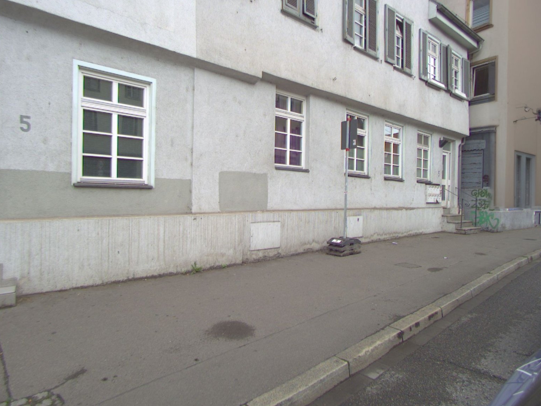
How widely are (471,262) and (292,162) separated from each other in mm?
4202

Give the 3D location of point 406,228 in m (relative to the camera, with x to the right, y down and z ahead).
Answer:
(4.19, 0.75, 11.15)

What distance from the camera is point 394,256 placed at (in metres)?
7.72

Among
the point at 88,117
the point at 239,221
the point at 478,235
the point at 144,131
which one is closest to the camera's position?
the point at 88,117

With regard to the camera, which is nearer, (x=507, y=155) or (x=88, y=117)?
(x=88, y=117)

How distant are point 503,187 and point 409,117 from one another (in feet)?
18.7

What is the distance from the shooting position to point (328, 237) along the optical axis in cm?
842

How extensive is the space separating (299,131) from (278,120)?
0.66m

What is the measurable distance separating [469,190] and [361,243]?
9053 millimetres

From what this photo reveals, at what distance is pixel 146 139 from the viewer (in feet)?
18.0

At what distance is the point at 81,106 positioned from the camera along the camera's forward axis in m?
4.80

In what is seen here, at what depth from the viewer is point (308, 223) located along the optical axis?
26.0 ft

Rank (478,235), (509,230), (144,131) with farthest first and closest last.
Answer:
(509,230), (478,235), (144,131)

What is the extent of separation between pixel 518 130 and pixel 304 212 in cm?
1124

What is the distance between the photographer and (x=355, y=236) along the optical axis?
26.5ft

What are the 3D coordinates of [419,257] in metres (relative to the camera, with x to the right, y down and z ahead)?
(3.17, 1.12, 7.73)

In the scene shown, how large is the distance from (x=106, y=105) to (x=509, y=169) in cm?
1454

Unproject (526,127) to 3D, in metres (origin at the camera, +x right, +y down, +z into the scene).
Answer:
(10.02, -2.85, 14.41)

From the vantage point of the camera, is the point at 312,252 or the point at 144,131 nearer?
the point at 144,131

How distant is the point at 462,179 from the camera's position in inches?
554

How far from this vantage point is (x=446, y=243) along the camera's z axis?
9.99m

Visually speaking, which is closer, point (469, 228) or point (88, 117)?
point (88, 117)

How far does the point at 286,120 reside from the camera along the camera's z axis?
25.7ft
